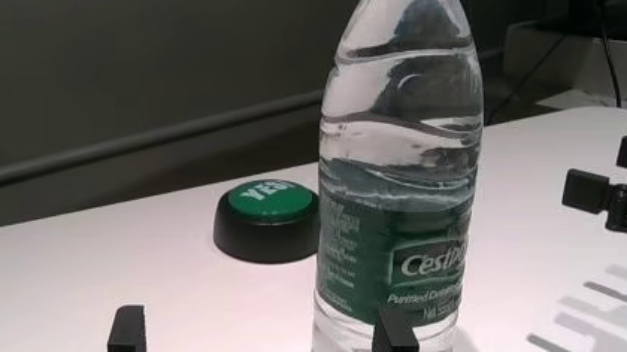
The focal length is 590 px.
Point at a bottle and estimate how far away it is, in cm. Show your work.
Position in the image: (399, 167)
Edges: (318, 172), (476, 178)
Span in pixels = sqrt((476 - 318)**2 + (178 - 172)**2) = 158 px
True span ~ 6.1 cm
Distance from the camera = focal length * true span / span in pixels = 590 * 6.1 / 158 = 22.8 cm
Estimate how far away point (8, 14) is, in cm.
85.0
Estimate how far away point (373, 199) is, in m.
0.223
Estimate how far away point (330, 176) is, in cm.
23.6
